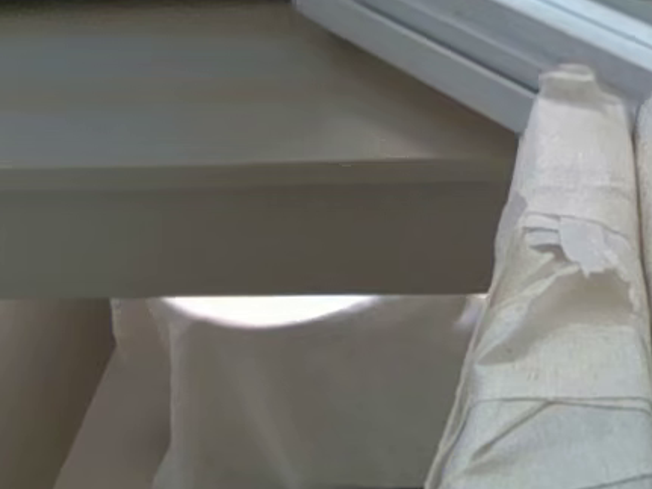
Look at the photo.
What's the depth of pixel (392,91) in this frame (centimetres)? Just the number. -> 48.7
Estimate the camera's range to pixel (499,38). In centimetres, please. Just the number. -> 40.7
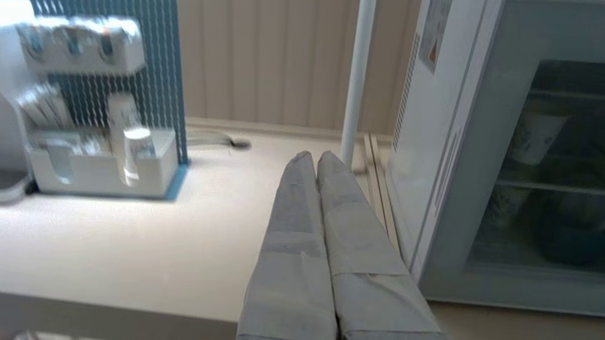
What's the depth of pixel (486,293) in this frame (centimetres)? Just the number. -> 66.1
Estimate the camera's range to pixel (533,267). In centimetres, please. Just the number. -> 70.5
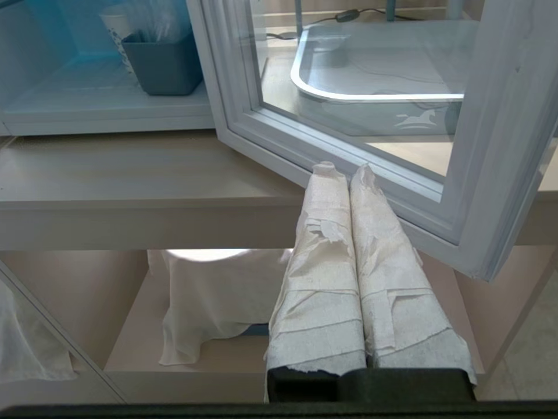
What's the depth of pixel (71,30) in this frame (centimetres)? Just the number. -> 69.2
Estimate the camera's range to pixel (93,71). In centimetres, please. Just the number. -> 65.7
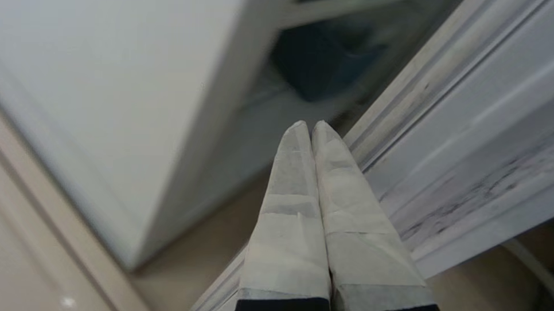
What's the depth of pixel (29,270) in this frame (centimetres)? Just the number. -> 25.6
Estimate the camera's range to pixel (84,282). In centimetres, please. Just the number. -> 25.7
